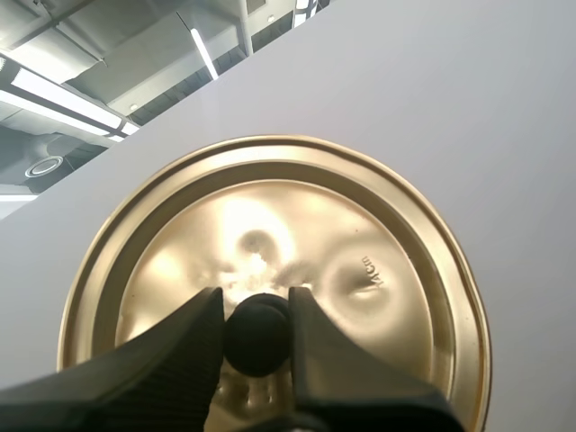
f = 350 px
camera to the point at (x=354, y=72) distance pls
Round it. Roughly 37 cm from the viewpoint.
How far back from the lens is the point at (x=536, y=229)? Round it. 33 cm, roughly.
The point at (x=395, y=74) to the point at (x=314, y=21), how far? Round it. ~11 cm
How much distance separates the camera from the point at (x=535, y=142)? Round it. 35 cm.
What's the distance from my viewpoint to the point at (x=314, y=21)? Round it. The camera is 38 cm from the point at (x=314, y=21).
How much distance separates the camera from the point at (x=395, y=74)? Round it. That's 36 cm.
